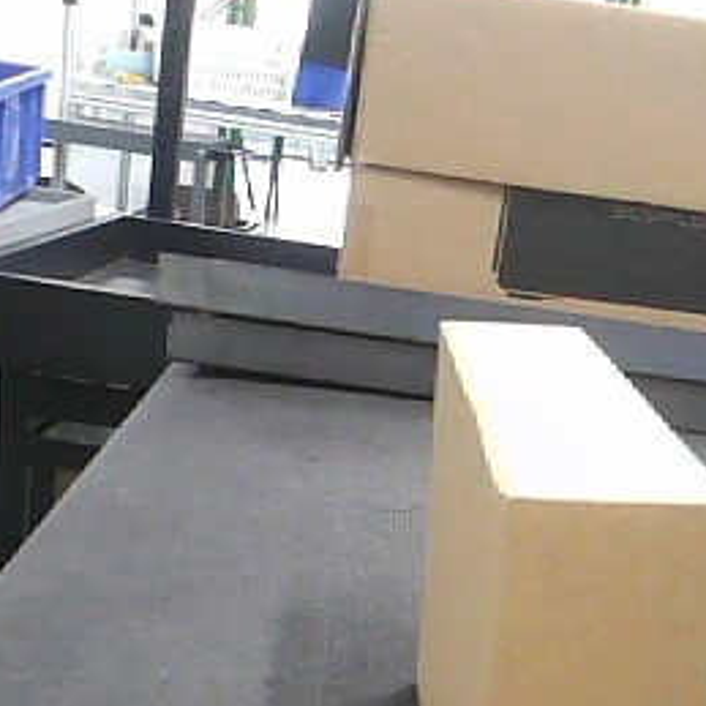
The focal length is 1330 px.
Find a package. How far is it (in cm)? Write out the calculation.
Pixel: (650, 167)
Opposite edges: (648, 319), (690, 19)
Size in the image = √((690 − 648)² + (319 − 19)²) = 303 px
Physical size ≈ 21.6 cm
Distance = focal length × physical size ÷ size in the image = 1330 × 21.6 ÷ 303 = 94.8 cm
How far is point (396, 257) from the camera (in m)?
1.009
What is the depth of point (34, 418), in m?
1.598
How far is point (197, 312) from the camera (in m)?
1.006
